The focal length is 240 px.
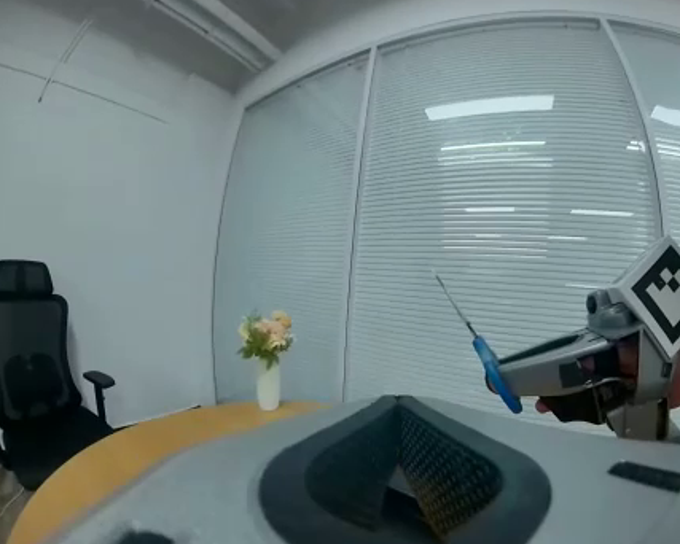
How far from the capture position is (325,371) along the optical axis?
39.63 inches

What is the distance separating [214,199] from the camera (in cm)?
172.2

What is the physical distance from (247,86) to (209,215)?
111.9 cm

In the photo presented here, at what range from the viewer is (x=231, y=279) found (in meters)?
1.507

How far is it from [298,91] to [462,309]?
5.084 ft

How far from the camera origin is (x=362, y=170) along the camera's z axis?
97.0 centimetres

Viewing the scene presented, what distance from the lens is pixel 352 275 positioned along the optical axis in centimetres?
95.7

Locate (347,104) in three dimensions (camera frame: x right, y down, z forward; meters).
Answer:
(0.008, -0.831, 1.067)

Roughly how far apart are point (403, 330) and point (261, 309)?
801mm

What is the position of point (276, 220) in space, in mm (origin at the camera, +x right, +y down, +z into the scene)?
(-340, -272, 1277)

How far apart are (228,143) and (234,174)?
1.121 feet

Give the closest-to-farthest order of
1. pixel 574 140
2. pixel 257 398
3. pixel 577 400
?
pixel 577 400 → pixel 574 140 → pixel 257 398

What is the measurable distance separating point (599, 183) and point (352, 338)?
1047 millimetres

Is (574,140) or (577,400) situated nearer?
(577,400)

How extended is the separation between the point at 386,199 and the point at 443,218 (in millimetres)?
244

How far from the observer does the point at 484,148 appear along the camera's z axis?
2.262ft

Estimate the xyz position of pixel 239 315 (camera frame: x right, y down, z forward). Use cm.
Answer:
(-60.6, 25.6, 142.9)

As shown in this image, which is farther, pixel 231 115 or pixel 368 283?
pixel 231 115

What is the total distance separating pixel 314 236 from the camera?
43.18 inches

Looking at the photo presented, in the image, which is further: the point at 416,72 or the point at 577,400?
the point at 416,72

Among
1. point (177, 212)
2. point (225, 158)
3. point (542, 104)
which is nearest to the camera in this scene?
point (542, 104)

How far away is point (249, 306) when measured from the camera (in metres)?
1.371

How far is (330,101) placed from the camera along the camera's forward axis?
3.755ft
